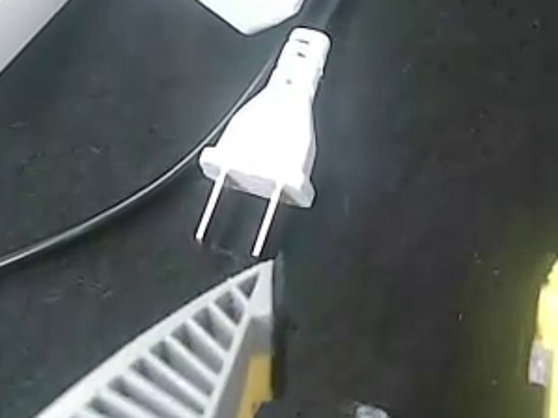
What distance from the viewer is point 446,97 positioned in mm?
190

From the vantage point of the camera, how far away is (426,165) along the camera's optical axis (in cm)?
18.5

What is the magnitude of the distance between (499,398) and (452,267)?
2.8 centimetres

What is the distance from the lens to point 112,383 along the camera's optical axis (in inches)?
3.78

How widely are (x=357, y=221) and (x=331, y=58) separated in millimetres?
40

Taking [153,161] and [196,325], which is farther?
[153,161]

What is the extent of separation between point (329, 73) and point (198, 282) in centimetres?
5.6

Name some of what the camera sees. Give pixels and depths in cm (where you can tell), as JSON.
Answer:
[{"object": "loose two-prong plug", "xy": [262, 140], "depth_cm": 17.7}, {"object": "black cord", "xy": [101, 219]}]

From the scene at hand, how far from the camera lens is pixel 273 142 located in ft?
0.581

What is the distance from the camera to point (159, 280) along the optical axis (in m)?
0.184

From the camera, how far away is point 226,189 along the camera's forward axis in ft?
0.617

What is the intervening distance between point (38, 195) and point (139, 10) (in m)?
0.050

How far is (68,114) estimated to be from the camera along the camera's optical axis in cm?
20.0

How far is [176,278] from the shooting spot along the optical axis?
18.4cm

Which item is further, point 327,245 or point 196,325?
point 327,245

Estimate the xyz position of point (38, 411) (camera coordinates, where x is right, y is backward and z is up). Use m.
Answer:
(-0.048, -0.179, -0.040)

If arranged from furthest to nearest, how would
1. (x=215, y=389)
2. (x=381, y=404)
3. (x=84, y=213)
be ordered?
(x=84, y=213) > (x=381, y=404) > (x=215, y=389)

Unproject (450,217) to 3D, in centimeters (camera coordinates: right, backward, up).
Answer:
(3.7, -18.0, -0.2)
